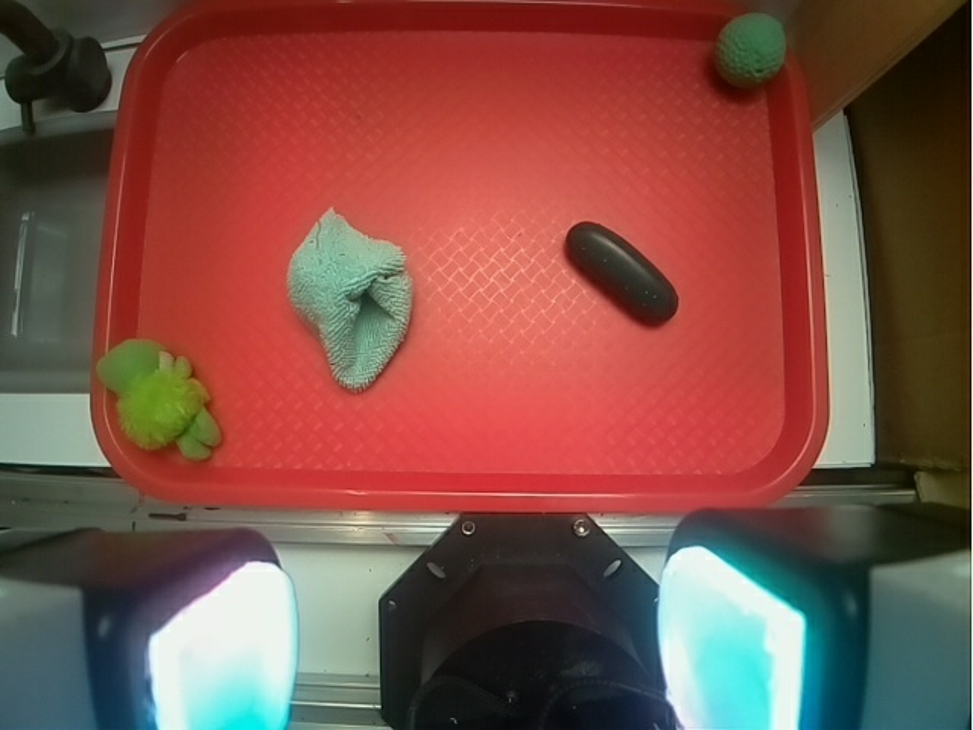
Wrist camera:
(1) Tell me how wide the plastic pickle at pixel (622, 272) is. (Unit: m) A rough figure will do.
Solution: About 0.03 m.
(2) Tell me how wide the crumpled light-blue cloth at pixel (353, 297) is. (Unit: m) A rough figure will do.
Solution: About 0.07 m.
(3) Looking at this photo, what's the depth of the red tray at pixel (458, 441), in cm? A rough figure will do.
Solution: About 29 cm.
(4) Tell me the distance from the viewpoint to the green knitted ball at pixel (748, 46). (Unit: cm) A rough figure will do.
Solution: About 27 cm.
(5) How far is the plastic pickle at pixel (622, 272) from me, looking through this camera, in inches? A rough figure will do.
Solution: About 11 in.
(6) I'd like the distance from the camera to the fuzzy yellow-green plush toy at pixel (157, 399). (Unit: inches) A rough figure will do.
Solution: About 11 in.
